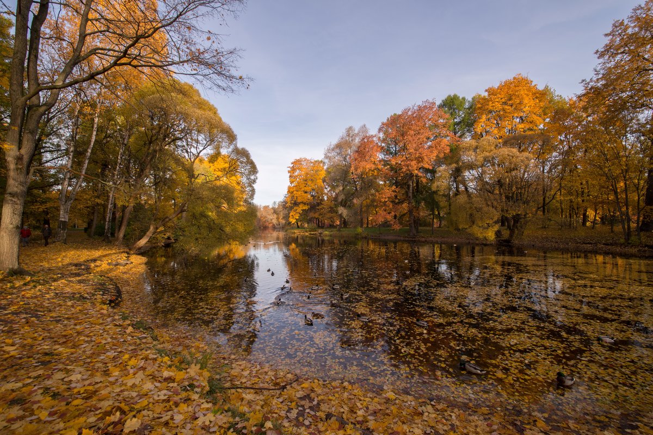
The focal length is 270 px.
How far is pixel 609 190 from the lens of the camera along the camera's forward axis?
22.9m

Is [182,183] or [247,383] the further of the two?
[182,183]

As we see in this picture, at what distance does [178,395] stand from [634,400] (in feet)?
25.3

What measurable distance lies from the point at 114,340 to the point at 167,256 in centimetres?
1880

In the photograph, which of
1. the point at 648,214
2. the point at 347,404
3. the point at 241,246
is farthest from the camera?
the point at 241,246

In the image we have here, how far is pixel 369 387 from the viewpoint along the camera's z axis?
5.22 m

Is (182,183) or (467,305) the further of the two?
(182,183)

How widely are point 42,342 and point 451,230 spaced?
36923 mm

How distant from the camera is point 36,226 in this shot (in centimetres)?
3089

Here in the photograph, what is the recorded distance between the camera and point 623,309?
9180 millimetres

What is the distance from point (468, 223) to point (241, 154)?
23664mm

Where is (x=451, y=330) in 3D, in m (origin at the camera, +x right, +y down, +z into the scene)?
(3.67, 3.32, 7.78)

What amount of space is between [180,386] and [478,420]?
465cm

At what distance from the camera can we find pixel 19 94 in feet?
25.7

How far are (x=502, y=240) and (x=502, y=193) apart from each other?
5530mm

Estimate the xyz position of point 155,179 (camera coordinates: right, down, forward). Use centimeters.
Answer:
(-1360, -301, 2120)

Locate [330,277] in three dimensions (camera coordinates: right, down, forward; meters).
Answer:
(0.23, 3.41, 15.22)

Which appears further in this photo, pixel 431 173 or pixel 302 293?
pixel 431 173

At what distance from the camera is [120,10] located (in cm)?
1103

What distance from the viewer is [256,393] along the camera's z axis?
4.79m

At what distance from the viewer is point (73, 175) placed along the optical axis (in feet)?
65.9

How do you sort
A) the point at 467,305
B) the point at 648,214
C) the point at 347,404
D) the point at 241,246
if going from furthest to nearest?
1. the point at 241,246
2. the point at 648,214
3. the point at 467,305
4. the point at 347,404

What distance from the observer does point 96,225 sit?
29.0m
